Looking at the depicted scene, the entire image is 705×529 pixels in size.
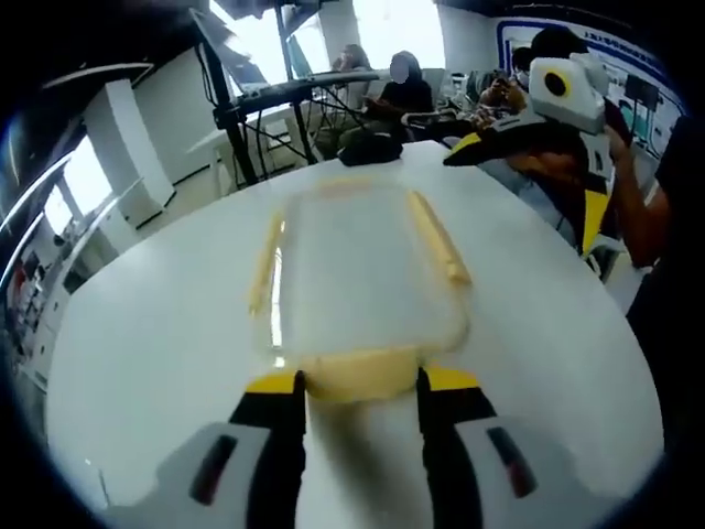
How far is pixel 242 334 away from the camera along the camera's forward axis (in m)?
0.154

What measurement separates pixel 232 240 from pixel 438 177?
0.846 feet

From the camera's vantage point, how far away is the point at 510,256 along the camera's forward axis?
0.163 meters

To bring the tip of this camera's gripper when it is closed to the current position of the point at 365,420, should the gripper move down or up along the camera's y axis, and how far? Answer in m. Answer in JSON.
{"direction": "down", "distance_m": 0.035}

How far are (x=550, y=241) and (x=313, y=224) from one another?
0.784 feet

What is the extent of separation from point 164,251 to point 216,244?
0.424ft

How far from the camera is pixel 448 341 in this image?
0.421ft

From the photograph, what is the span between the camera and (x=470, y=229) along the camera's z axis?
0.626ft

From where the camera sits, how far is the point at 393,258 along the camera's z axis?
18.1 centimetres

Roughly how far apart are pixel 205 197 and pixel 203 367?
9.885 feet

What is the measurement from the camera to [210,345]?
0.150m

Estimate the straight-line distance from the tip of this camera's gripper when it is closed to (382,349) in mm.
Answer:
18

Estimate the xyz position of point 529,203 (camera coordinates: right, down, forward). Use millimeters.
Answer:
(498, -173, 518)

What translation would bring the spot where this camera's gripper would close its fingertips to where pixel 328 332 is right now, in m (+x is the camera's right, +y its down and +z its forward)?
(-0.016, -0.005, 0.022)

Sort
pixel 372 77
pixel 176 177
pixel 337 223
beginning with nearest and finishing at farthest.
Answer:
pixel 337 223 < pixel 372 77 < pixel 176 177

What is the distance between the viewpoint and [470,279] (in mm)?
156

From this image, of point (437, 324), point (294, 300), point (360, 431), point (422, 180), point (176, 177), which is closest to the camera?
point (360, 431)

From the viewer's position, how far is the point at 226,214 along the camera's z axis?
0.292 metres

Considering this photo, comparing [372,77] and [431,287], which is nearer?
[431,287]

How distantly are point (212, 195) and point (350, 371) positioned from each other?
118.96 inches

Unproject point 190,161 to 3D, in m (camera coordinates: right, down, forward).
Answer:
(-3.209, -1.949, 3.271)

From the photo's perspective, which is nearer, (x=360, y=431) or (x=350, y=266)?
(x=360, y=431)

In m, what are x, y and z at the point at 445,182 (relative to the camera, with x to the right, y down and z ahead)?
(0.106, -0.096, 0.252)

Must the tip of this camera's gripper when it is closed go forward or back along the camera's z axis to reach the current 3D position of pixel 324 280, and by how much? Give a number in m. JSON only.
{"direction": "forward", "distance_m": 0.053}

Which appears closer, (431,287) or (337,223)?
(431,287)

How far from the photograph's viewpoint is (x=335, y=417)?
10.8 centimetres

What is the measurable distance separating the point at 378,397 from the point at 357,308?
0.063 meters
